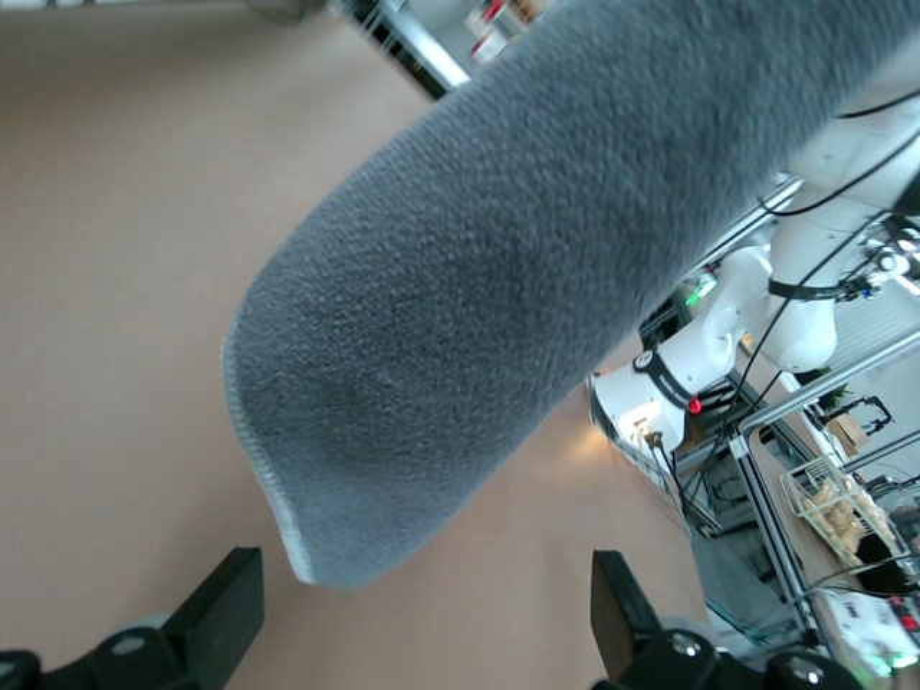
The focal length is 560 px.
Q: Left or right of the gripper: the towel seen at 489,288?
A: right
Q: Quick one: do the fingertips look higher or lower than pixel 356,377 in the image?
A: lower
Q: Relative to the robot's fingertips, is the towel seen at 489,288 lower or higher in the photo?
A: higher
